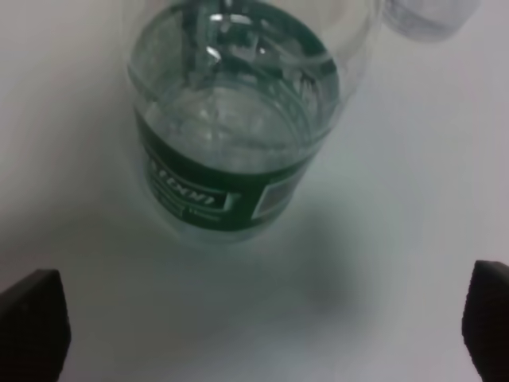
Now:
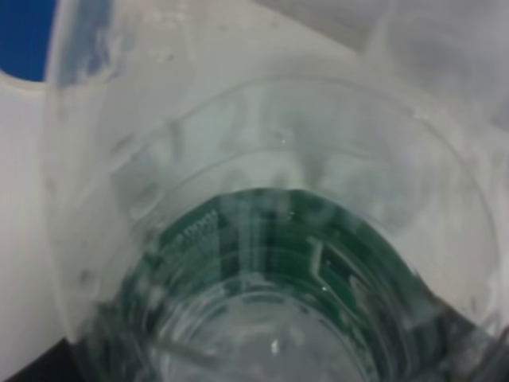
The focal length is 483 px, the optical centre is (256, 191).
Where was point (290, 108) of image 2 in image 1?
out of view
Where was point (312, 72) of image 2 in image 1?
out of view
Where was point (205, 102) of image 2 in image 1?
out of view
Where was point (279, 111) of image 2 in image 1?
out of view
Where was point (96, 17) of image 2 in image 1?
out of view
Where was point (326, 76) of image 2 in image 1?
out of view
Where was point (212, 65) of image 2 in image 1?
out of view
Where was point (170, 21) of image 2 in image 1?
out of view
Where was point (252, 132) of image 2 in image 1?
out of view
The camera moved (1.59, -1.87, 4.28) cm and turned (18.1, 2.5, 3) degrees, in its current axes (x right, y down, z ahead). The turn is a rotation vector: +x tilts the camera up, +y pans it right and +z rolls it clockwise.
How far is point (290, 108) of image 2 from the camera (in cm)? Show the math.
Same point in image 1: out of view, so can't triangulate
Depth ≈ 27.4 cm
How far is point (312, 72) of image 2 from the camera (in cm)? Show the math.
Same point in image 1: out of view, so can't triangulate
Depth ≈ 28.4 cm
